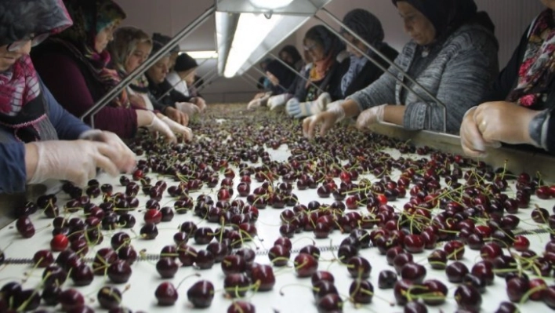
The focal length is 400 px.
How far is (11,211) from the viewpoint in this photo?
3.77 feet

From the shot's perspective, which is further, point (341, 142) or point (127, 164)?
point (341, 142)

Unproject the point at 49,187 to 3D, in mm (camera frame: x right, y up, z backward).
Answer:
(-787, -106, -1386)

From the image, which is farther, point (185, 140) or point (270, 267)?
point (185, 140)

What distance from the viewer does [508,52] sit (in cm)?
304

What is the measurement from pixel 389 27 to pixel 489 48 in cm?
268

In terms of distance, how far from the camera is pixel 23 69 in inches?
55.5

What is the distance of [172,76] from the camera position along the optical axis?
636 centimetres

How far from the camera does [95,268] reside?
0.79m

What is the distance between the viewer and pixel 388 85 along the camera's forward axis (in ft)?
10.3

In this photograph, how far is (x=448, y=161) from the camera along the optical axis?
5.85 feet

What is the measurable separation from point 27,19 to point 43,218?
567 mm

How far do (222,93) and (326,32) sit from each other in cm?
707

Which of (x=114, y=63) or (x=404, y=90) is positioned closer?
(x=404, y=90)

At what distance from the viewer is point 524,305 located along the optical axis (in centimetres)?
65

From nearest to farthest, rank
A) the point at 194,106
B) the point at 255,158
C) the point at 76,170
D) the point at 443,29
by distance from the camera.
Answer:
the point at 76,170 → the point at 255,158 → the point at 443,29 → the point at 194,106

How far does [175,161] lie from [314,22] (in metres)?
7.66

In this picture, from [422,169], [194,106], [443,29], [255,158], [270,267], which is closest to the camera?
[270,267]

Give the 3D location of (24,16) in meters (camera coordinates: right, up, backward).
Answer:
(-0.70, 0.39, -1.12)

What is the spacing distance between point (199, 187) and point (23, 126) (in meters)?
0.64

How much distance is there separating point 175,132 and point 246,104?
6218 millimetres

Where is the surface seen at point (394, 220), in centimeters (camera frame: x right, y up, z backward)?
(30, -16, -102)

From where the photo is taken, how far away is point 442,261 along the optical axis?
2.57 feet
